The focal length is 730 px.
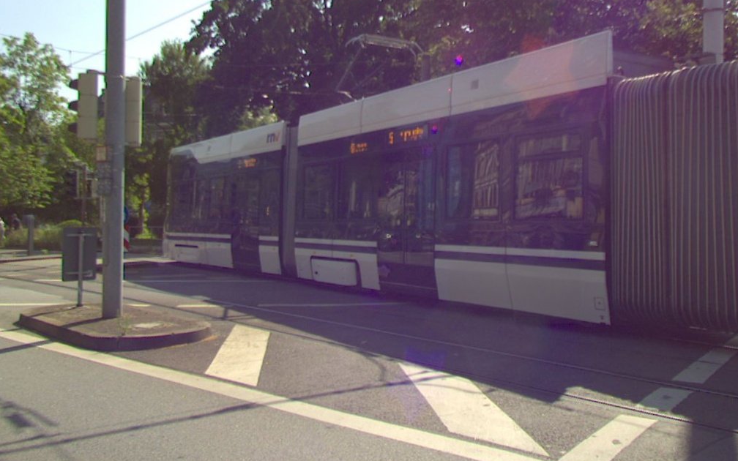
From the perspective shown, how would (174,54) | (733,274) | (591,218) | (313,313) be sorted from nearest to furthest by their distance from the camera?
(733,274)
(591,218)
(313,313)
(174,54)

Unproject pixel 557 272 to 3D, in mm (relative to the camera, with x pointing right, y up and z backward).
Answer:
(2374, -508, -9099)

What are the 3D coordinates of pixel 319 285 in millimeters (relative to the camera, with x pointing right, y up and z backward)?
(-980, -1064, -14915)

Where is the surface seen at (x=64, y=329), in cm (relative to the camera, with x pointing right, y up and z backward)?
(-386, -122, -955)

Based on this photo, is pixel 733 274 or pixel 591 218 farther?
pixel 591 218

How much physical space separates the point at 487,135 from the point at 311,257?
5.81m

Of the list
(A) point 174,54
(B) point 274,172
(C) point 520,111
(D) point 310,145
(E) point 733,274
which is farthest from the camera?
(A) point 174,54

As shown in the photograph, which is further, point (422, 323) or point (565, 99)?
point (422, 323)

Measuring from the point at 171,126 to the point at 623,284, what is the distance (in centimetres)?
6421

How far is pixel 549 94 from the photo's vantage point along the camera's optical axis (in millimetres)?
9258

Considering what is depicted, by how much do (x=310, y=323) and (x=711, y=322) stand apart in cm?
564

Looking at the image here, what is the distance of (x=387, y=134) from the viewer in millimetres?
12615

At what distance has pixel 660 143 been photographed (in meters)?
7.95

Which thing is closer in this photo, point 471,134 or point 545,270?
point 545,270

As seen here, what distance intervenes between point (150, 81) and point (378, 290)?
5982 cm

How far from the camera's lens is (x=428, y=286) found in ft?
37.8

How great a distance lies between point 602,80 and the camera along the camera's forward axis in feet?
27.9

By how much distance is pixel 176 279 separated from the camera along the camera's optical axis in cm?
2017

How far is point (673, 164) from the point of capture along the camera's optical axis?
7773mm

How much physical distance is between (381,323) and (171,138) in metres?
65.2

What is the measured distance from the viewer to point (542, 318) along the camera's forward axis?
9.38 meters

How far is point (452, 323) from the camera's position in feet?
34.8

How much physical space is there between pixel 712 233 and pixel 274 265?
10891 mm
